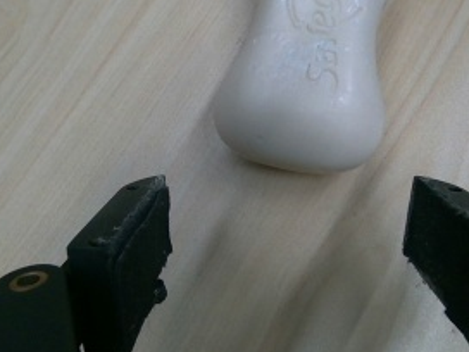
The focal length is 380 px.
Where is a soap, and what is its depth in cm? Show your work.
Position in the image: (304, 81)
Edges: (233, 61), (377, 74)
Apparent size = sqrt((377 - 233)^2 + (74 - 61)^2) = 145 px
Real size ≈ 4.2 cm
Distance from the camera = focal length * real size / apparent size = 380 * 4.2 / 145 = 11.0 cm
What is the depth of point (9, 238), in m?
0.134
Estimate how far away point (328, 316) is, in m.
0.122
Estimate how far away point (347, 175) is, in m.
0.131
